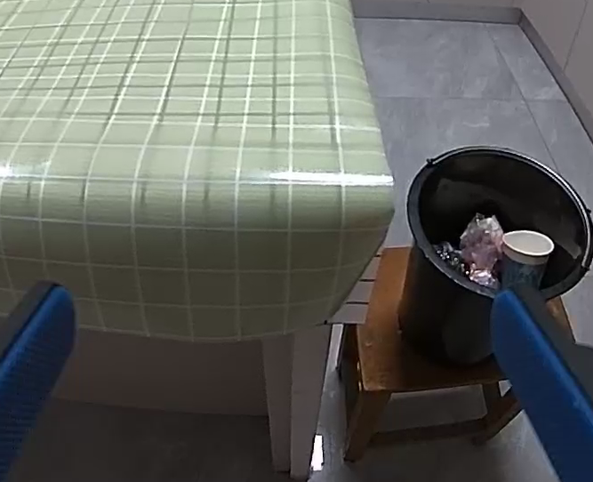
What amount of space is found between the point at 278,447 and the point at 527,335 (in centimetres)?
87.8

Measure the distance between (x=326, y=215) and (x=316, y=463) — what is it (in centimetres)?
87.1

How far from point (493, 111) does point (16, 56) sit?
166.2cm

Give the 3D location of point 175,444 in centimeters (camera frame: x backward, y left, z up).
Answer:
(-111.1, 25.4, -45.0)

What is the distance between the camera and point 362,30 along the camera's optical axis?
2091mm

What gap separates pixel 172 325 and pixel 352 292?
0.16 metres

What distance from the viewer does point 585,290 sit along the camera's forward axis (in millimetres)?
1348

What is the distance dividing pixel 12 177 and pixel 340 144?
258mm

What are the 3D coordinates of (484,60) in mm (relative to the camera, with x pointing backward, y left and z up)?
(-1979, -752, 687)

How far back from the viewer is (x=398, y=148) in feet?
5.50

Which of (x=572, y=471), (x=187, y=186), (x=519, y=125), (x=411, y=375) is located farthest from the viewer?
(x=519, y=125)

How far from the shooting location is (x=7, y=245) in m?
0.39

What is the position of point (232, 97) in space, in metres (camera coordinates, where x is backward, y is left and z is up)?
(-0.448, 0.054, 0.121)

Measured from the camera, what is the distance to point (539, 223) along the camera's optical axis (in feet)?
2.34

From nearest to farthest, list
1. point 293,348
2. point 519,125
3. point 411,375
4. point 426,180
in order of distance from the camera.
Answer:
point 293,348
point 426,180
point 411,375
point 519,125

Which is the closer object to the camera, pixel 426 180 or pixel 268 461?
pixel 426 180

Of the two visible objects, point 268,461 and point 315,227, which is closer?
point 315,227

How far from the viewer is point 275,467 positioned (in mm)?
1075

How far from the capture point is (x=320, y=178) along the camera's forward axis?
0.39m

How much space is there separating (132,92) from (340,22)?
228mm

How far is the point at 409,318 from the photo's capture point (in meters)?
0.76

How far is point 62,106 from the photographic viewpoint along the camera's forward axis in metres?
0.43

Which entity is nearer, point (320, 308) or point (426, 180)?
point (320, 308)
